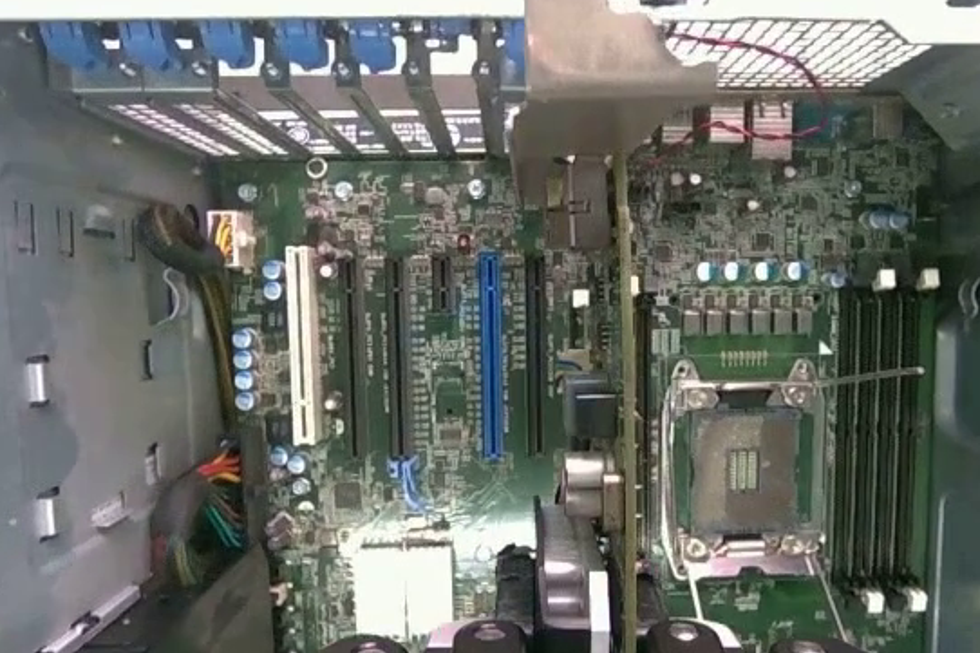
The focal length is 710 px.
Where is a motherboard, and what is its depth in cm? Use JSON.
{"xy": [427, 350], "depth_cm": 31.9}
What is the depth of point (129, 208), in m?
0.25
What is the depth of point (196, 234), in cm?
27.6
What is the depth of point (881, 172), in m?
0.32
